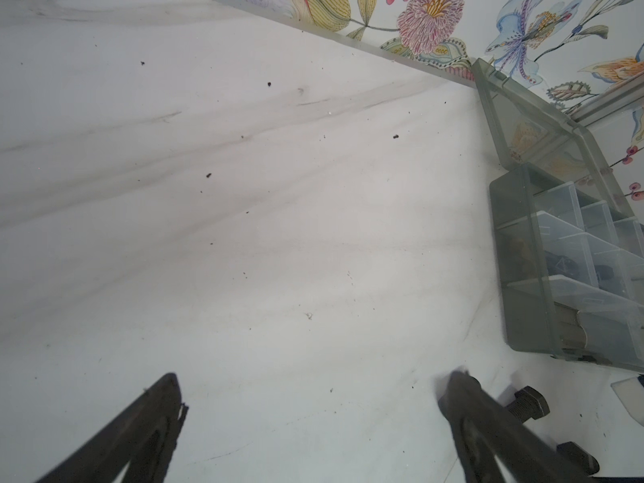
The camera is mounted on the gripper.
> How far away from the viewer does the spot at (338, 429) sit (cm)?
19.6 cm
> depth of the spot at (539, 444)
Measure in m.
0.066 m
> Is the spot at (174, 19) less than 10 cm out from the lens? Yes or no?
No
